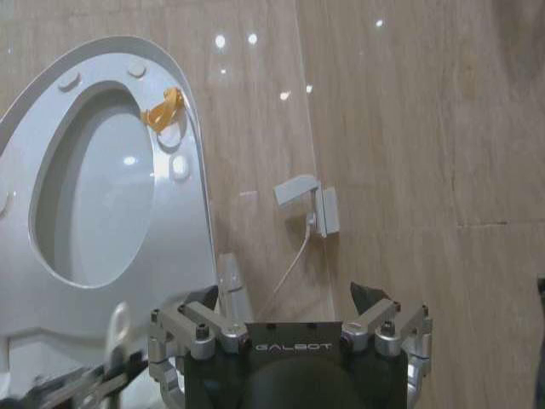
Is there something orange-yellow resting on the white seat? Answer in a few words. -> Yes, there is.
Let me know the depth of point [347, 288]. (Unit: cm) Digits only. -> 65.9
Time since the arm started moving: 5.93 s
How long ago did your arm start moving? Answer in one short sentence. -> My arm started moving 5.93 seconds ago.
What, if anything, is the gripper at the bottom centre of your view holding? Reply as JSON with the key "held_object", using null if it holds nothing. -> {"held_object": null}
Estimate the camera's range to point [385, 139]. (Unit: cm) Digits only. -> 41.8
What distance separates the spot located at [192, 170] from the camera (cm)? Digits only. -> 47.1
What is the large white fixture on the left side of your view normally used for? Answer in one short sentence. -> It is a toilet, normally used for disposing of human waste.
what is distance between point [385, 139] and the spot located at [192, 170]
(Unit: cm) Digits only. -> 31.6
